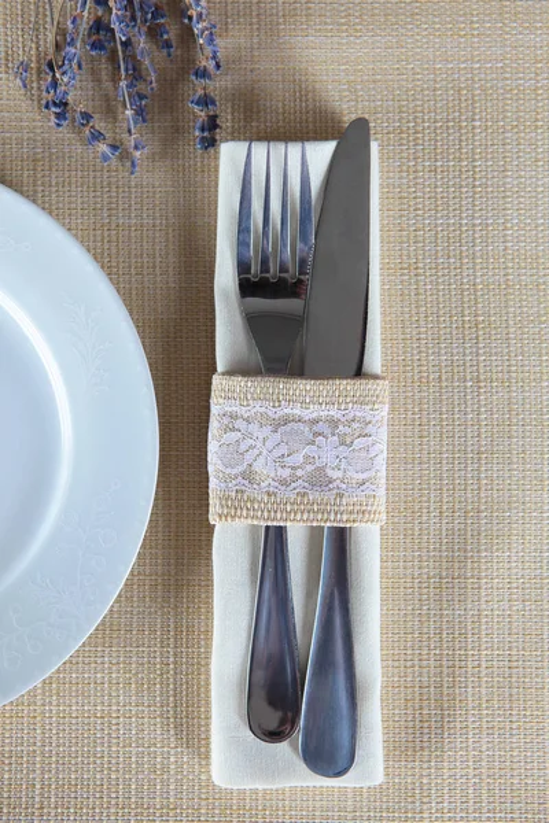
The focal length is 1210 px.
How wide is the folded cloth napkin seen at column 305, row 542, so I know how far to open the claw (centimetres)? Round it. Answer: The breadth of the folded cloth napkin seen at column 305, row 542 is about 5 centimetres.
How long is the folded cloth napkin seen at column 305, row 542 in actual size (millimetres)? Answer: The physical length of the folded cloth napkin seen at column 305, row 542 comes to roughly 217 millimetres.
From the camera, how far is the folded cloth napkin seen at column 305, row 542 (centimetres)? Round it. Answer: Seen from the camera, the folded cloth napkin seen at column 305, row 542 lies at a depth of 42 centimetres.
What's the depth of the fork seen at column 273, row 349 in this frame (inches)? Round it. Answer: Along the camera's viewing axis, the fork seen at column 273, row 349 is 16 inches out.
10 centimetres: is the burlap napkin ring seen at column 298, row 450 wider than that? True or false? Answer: false
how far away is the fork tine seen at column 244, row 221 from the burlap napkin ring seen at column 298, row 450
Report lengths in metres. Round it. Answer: Straight-line distance, the burlap napkin ring seen at column 298, row 450 to the fork tine seen at column 244, row 221: 0.08 metres.
